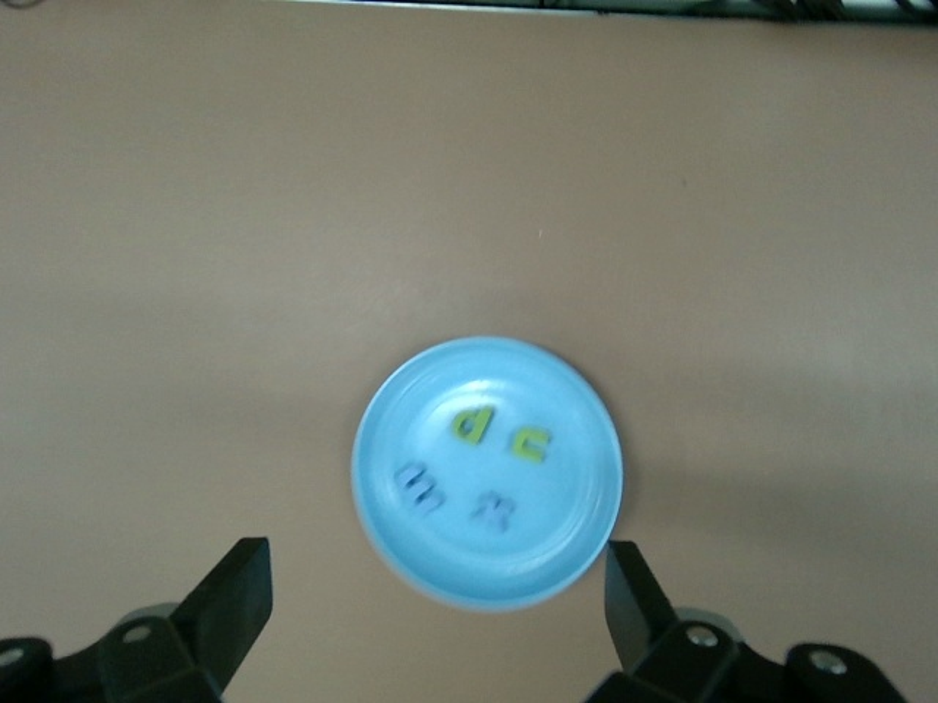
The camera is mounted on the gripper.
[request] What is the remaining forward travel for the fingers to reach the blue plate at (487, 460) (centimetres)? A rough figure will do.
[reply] approx. 27 centimeters
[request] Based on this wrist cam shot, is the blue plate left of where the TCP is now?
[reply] nope
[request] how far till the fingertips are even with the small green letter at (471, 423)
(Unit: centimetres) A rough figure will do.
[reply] approx. 27 centimeters
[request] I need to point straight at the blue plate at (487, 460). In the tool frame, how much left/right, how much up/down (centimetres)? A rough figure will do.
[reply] right: 2 centimeters, down: 4 centimeters
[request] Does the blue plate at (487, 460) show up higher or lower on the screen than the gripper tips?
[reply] higher
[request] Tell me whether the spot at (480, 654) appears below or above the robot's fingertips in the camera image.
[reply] below
